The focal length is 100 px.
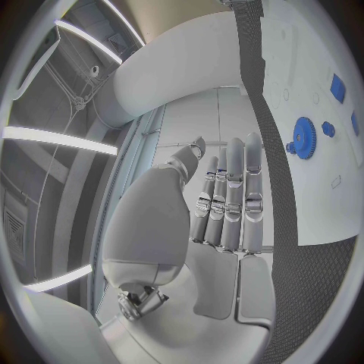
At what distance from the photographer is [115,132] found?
5.750ft

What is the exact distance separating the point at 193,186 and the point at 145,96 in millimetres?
1285

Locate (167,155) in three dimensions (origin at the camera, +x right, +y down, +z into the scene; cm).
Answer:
(-20.5, -27.2, 123.4)

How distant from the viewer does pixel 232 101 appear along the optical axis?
1222 mm

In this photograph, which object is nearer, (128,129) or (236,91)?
(236,91)

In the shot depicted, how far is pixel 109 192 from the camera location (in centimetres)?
133.3

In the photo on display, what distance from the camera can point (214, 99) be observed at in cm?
134.5

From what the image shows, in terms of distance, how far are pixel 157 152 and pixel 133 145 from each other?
1.014m

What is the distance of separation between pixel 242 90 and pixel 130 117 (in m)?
1.848

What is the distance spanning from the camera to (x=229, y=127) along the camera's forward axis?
1.095 metres

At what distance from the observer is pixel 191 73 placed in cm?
100.1

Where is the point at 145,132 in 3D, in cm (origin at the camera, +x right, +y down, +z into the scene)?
(-92.9, -97.0, 226.4)

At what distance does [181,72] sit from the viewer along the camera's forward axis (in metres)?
1.002

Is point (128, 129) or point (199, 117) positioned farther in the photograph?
point (128, 129)

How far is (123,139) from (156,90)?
3.165 feet

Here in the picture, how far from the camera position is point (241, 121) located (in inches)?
41.97

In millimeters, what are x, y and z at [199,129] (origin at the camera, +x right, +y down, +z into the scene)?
(189, -539, 1225)

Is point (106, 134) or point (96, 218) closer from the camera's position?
point (96, 218)

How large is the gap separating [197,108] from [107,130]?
5.431 ft

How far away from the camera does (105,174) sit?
1.331m

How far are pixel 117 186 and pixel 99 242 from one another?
2.492ft
